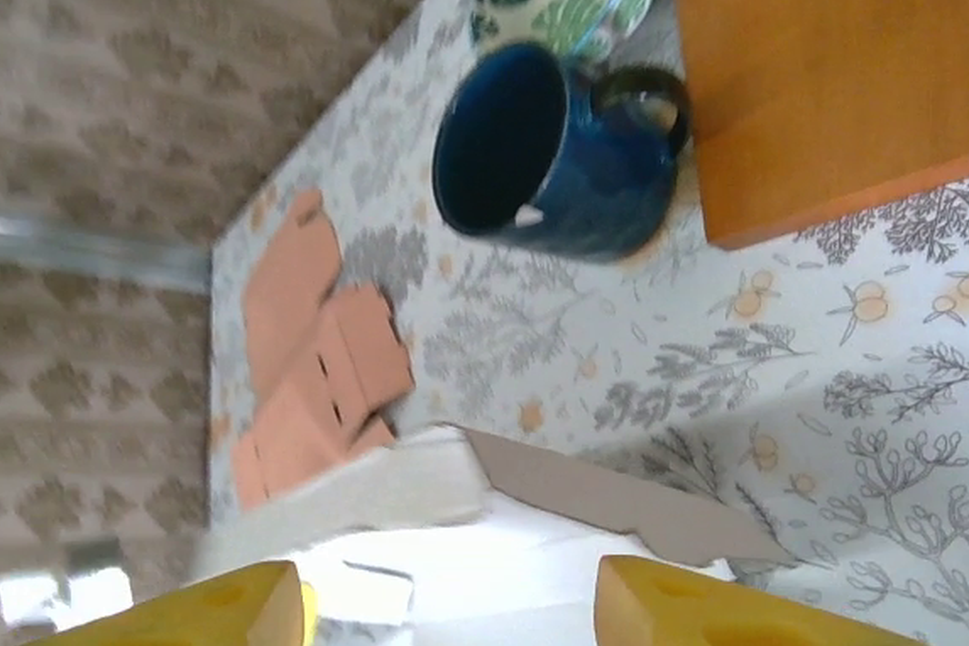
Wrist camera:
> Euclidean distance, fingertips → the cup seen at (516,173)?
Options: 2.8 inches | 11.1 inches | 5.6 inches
11.1 inches
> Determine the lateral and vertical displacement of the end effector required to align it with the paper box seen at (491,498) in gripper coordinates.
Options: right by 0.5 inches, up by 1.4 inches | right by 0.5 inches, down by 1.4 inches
right by 0.5 inches, down by 1.4 inches
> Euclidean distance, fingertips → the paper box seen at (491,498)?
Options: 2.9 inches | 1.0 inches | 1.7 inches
2.9 inches
